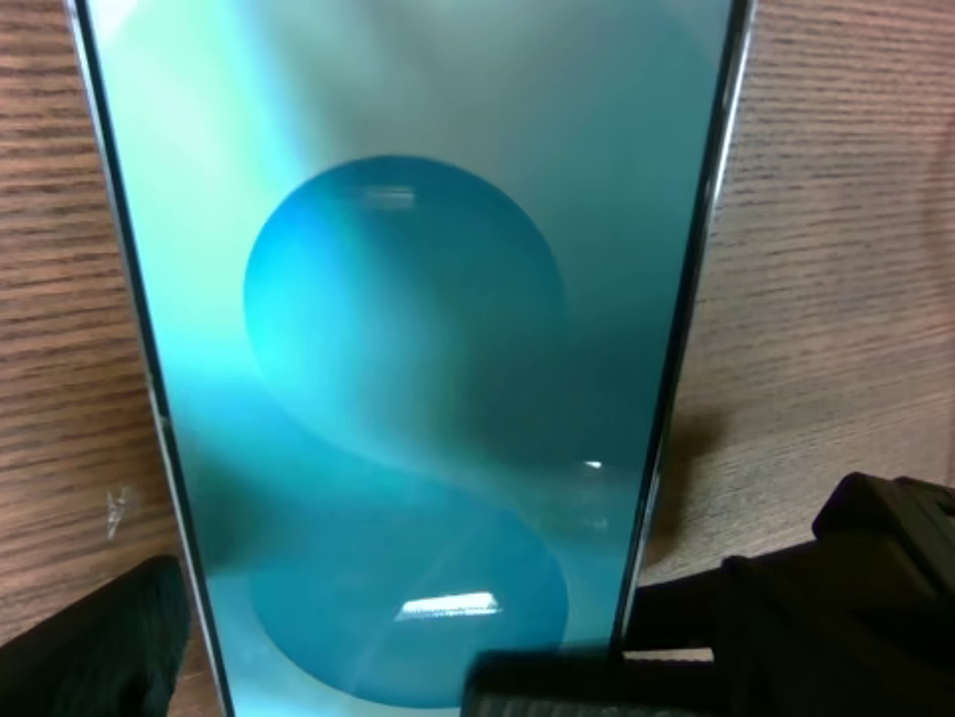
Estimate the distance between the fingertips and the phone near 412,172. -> 2.4 inches
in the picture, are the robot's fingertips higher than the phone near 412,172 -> no
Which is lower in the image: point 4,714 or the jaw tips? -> point 4,714
